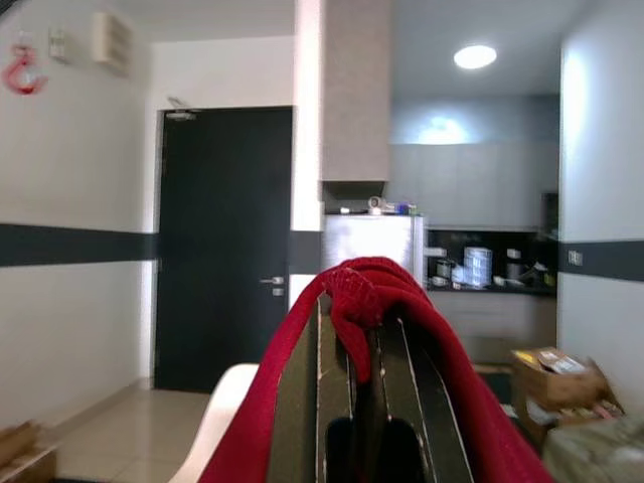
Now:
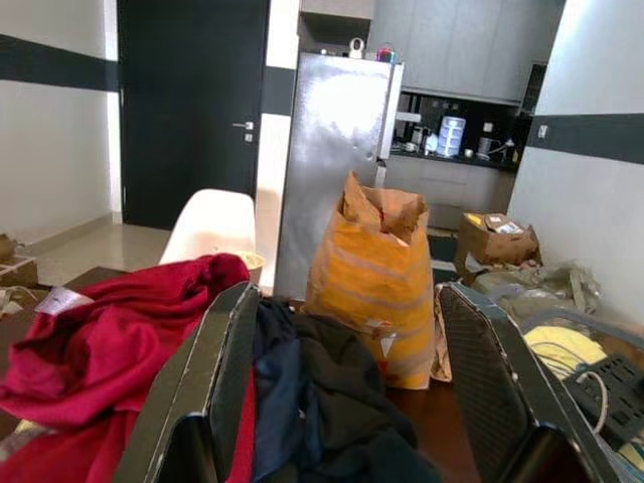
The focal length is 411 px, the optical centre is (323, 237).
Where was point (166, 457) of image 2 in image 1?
on the gripper
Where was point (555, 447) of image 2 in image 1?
on the gripper
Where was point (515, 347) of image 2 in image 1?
on the gripper
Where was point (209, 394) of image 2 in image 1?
on the gripper
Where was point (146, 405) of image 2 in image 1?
on the gripper
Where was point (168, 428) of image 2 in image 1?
on the gripper
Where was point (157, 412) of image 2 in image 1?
on the gripper
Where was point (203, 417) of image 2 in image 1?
on the gripper
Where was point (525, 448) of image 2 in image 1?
on the gripper
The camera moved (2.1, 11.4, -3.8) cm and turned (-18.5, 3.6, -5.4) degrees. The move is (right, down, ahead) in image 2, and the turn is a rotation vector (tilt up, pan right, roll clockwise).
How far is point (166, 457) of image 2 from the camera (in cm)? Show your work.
In image 1: it moves with the camera, so can't triangulate
Depth ≈ 6.2 cm
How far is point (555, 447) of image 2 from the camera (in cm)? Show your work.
In image 1: it moves with the camera, so can't triangulate
Depth ≈ 6.5 cm
